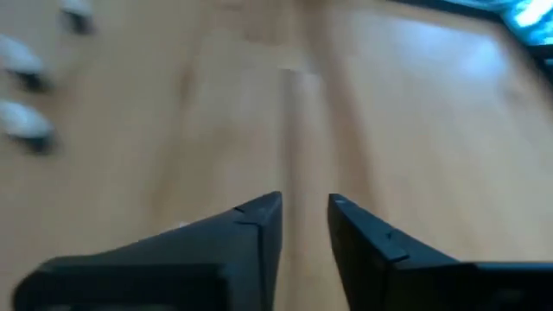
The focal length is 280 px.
vertical aim offset for the white cap at column 26, row 124, gripper frame (m; use signs: + is down)	-0.01
fingertip approach offset of the white cap at column 26, row 124 (m)	0.09
